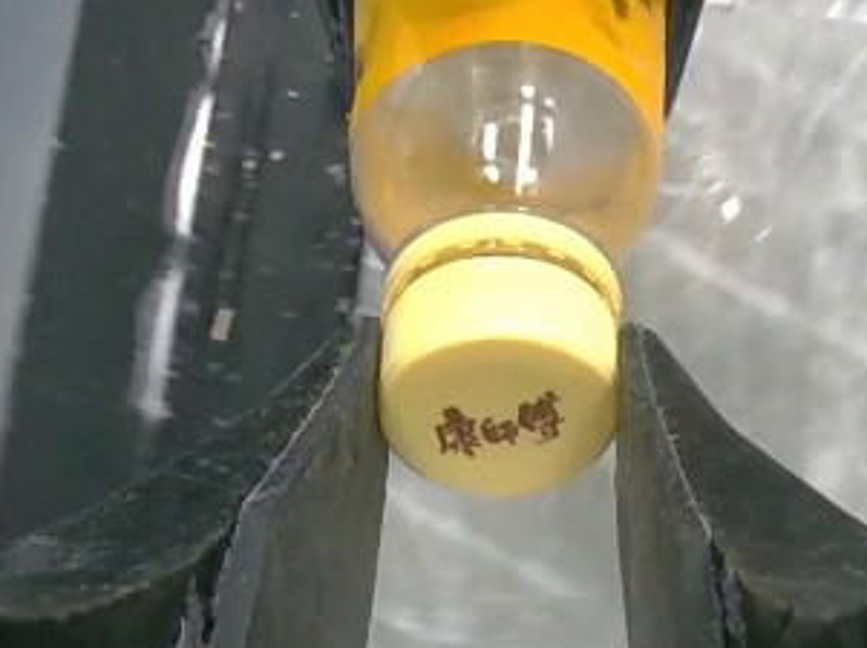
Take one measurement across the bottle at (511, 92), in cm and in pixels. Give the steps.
Actual size: about 4.6 cm
Opposite edges: (354, 85), (662, 99)
Size in pixels = sqrt((662 - 354)^2 + (99 - 85)^2) = 308 px
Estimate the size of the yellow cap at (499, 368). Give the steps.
Actual size: about 3.4 cm
Opposite edges: (496, 494), (504, 214)
Size in pixels = sqrt((504 - 496)^2 + (494 - 214)^2) = 280 px
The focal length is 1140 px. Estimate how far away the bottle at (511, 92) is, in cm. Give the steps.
Depth = focal length * actual size / size in pixels = 1140 * 4.6 / 308 = 17.0 cm
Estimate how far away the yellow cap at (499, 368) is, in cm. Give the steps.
Depth = focal length * actual size / size in pixels = 1140 * 3.4 / 280 = 13.8 cm
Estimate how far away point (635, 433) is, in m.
0.115
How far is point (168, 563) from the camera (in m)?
0.075
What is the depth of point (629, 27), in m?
0.174
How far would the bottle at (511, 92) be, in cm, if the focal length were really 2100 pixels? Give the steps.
Depth = focal length * actual size / size in pixels = 2100 * 4.6 / 308 = 31.4 cm
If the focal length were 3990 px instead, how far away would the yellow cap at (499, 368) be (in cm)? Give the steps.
Depth = focal length * actual size / size in pixels = 3990 * 3.4 / 280 = 48.5 cm
